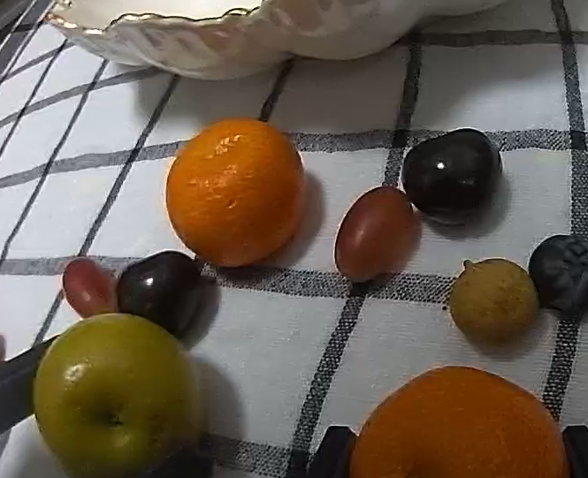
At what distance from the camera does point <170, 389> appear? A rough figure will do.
That's 13 centimeters.
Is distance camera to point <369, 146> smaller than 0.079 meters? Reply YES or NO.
NO
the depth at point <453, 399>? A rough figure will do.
9 centimeters, roughly.
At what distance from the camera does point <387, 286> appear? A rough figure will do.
15 centimeters, roughly.
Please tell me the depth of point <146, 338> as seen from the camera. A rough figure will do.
I'd estimate 13 centimeters.
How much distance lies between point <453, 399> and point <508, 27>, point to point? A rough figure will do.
Looks like 15 centimeters.
